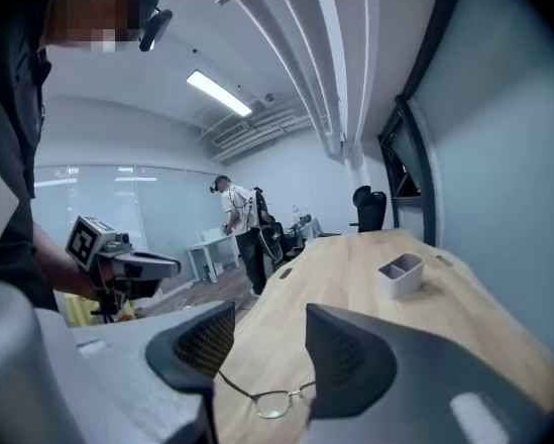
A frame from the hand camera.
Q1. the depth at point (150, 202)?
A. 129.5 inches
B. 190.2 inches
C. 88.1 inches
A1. C. 88.1 inches

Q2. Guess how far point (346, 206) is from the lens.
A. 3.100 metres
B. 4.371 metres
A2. A. 3.100 metres

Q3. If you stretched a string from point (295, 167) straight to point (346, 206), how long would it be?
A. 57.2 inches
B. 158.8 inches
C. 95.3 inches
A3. A. 57.2 inches

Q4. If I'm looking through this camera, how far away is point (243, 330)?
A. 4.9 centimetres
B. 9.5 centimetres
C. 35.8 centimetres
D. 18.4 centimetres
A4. C. 35.8 centimetres

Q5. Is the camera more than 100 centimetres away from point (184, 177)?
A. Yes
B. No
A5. A. Yes

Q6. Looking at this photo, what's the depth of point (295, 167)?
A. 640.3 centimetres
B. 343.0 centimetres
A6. B. 343.0 centimetres

